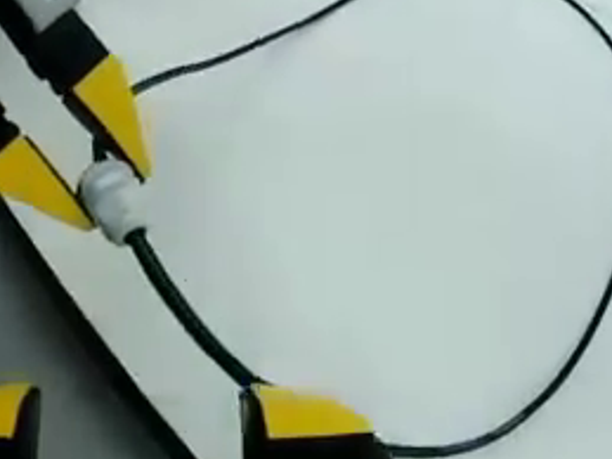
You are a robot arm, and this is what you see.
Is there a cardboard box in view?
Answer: No.
What distance is there between the spot at (15, 415) and the gland seen at (105, 195)?
Answer: 0.089 meters.
Is the spot at (537, 15) in front of the spot at (539, 339), as seen from the camera?
Answer: No.
